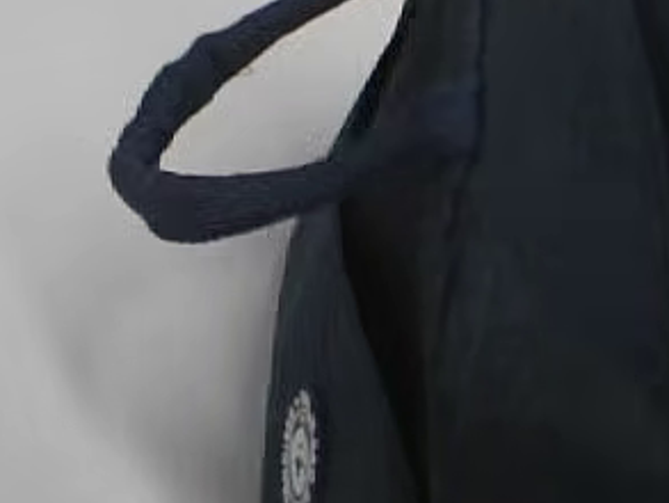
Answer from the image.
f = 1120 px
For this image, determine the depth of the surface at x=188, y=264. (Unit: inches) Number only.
15.5
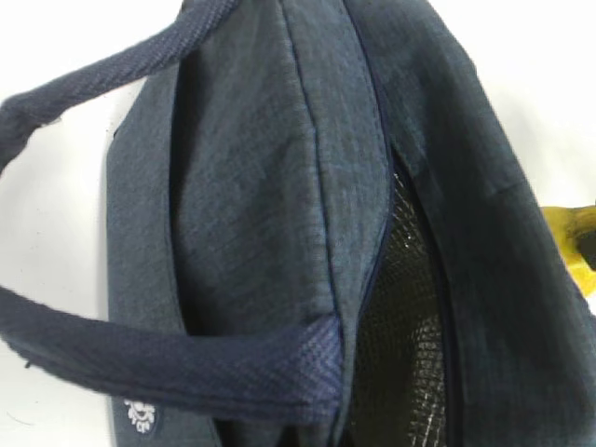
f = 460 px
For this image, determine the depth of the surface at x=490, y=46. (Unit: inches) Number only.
16.4
